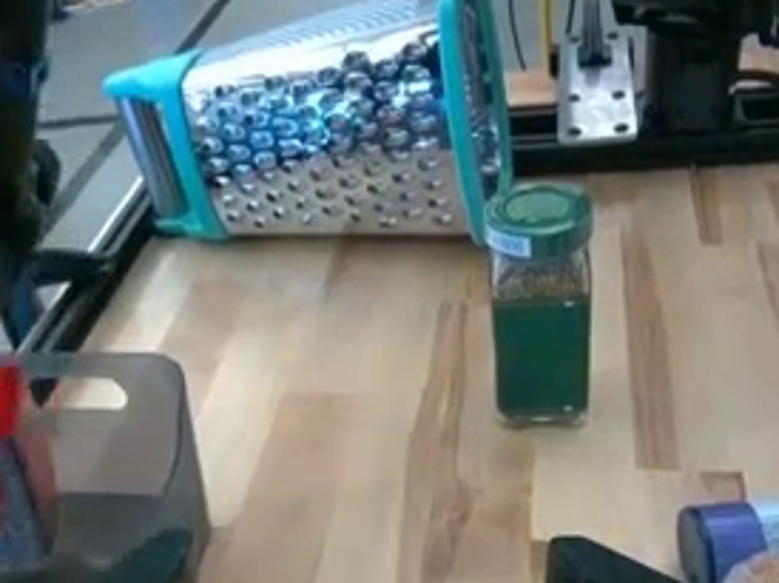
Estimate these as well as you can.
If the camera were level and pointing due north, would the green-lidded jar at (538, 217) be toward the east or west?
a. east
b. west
a
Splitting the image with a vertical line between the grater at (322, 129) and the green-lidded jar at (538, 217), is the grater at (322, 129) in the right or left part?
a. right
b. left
b
